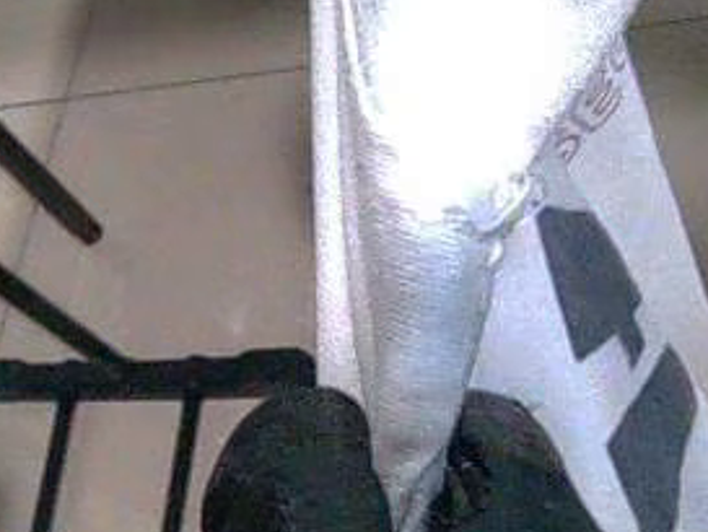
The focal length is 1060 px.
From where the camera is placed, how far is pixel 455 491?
0.231ft

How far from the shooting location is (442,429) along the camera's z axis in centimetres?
7.2

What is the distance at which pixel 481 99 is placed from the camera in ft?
0.246

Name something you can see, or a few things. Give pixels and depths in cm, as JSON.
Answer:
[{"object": "white cloth", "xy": [465, 29], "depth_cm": 7.6}]

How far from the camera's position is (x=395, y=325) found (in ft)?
0.245

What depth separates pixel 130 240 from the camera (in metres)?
1.087

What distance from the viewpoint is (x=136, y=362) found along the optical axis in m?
0.980

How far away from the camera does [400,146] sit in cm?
7.4

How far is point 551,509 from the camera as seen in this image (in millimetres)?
68
